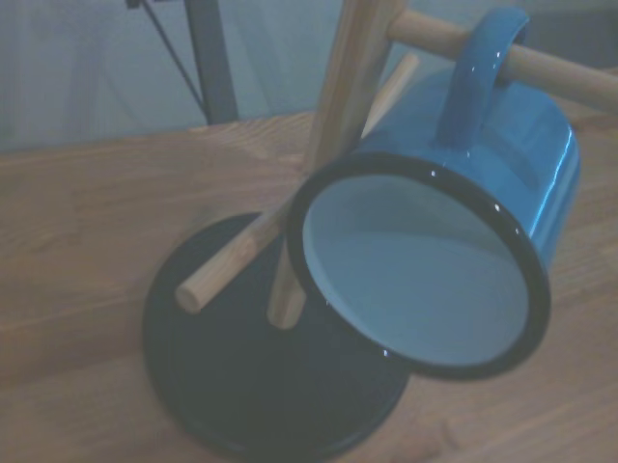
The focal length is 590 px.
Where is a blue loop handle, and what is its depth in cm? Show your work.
Pixel: (503, 26)
Edge pixels: (456, 65), (496, 84)
Size in the image = sqrt((496 - 456)**2 + (84 - 65)**2) = 44 px
Physical size ~ 1.2 cm
Distance from the camera = focal length * physical size / size in the image = 590 * 1.2 / 44 = 16.1 cm
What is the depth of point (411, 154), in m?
0.17
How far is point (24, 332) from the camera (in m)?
0.33
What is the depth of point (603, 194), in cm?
47.2
